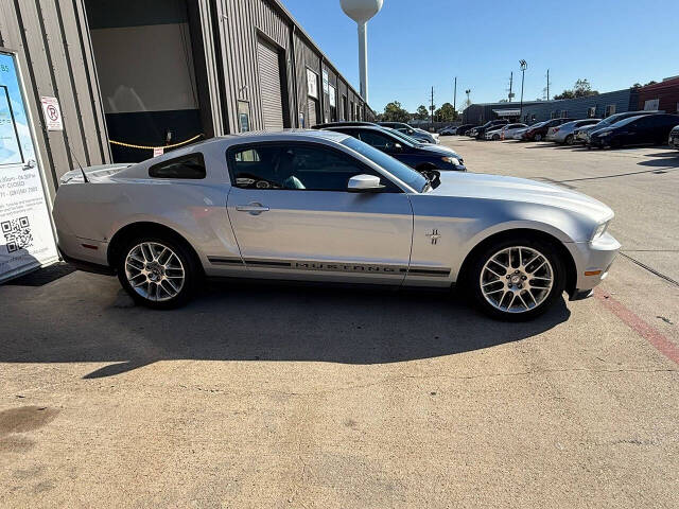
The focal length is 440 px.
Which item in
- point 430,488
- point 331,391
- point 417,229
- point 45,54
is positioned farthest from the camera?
point 45,54

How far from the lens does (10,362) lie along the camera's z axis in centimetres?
325

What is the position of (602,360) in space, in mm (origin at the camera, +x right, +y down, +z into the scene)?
(1829, 735, 3072)

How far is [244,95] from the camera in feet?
34.3

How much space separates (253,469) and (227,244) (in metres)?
2.10

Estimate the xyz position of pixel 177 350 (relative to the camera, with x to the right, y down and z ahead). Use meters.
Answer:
(-1.23, 0.73, 3.36)

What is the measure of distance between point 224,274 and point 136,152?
688 cm

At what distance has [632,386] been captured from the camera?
2762 mm

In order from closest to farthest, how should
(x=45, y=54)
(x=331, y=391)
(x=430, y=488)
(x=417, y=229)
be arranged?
(x=430, y=488) < (x=331, y=391) < (x=417, y=229) < (x=45, y=54)

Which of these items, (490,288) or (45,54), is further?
(45,54)

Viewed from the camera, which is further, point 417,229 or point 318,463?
point 417,229

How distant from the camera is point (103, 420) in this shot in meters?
2.58

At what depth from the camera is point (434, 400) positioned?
2.70m

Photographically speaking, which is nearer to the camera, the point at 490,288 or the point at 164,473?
the point at 164,473

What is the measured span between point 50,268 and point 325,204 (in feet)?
12.9

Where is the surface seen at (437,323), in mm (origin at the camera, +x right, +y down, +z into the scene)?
(817, 578, 3672)

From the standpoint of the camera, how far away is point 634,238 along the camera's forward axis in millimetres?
5938

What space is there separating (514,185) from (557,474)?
8.65 ft

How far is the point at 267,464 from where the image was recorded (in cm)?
221

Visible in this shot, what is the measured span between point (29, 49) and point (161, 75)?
4113 millimetres

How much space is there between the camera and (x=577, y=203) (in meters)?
3.68

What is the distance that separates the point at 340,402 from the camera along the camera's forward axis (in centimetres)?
270

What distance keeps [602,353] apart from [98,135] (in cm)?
664
